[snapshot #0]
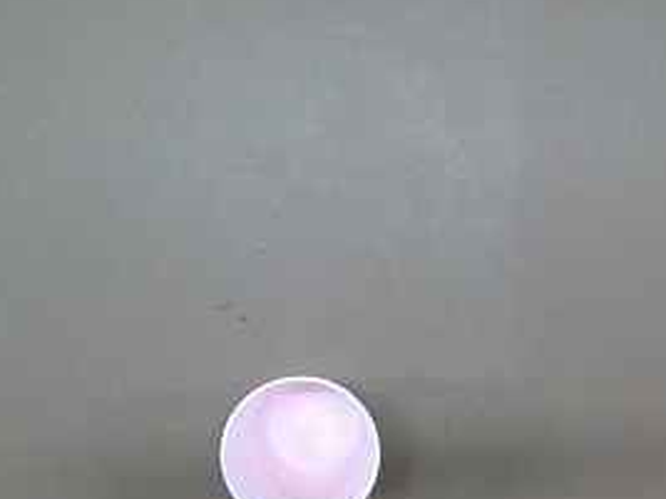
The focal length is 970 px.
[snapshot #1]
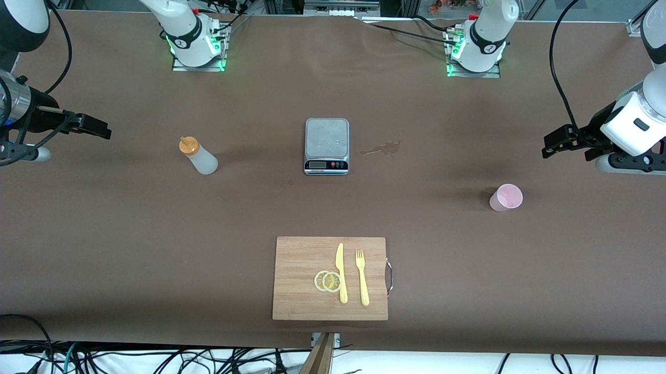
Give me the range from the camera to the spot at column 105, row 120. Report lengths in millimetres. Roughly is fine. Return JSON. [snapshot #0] {"estimate_mm": 549}
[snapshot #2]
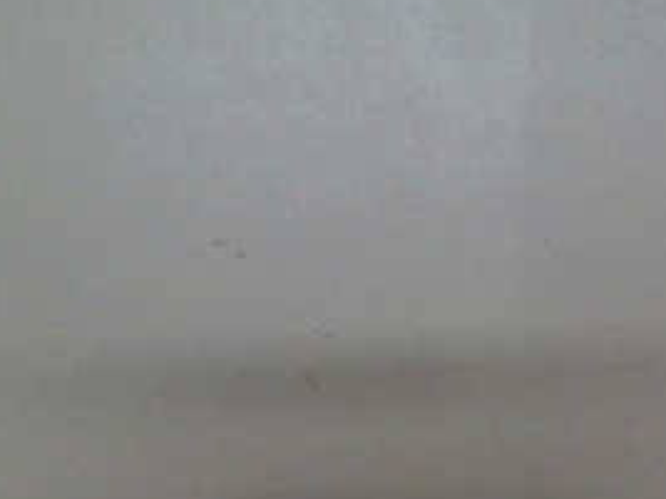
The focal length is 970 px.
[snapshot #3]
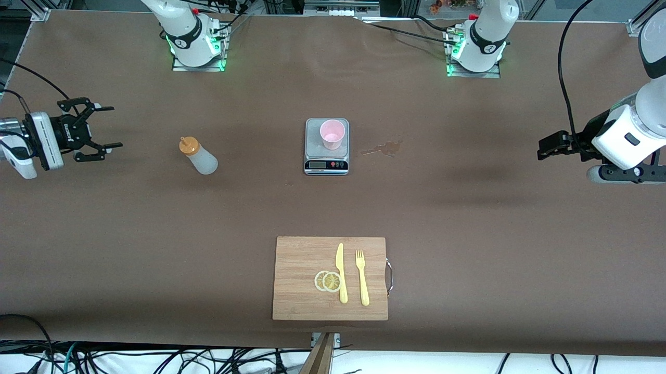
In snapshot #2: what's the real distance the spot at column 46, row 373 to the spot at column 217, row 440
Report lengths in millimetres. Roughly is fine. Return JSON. {"estimate_mm": 101}
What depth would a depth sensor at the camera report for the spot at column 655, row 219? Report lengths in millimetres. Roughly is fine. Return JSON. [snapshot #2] {"estimate_mm": 518}
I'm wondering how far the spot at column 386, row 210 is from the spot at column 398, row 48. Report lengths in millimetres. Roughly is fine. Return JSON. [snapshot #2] {"estimate_mm": 84}
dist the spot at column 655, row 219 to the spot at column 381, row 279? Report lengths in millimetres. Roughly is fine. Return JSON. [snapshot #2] {"estimate_mm": 153}
